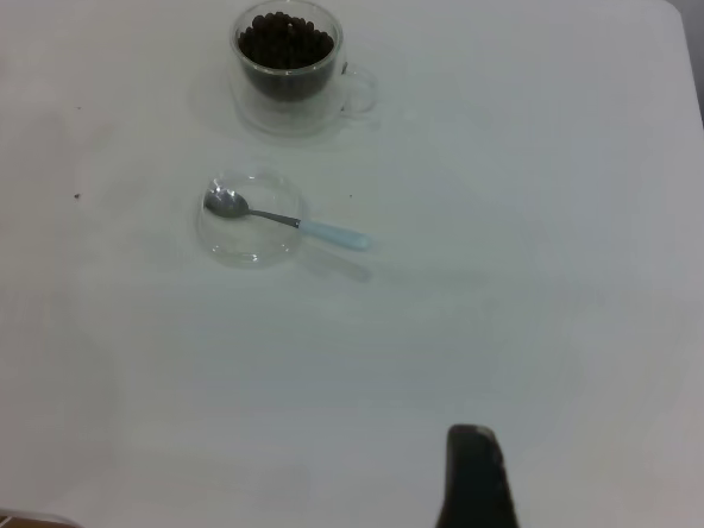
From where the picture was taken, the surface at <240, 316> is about 20.4 inches away.
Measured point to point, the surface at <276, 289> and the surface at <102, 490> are 7.0 inches apart.
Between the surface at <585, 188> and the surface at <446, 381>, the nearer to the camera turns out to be the surface at <446, 381>.
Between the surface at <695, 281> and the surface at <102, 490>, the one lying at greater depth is the surface at <695, 281>.
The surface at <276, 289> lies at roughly 21.0 inches from the camera.
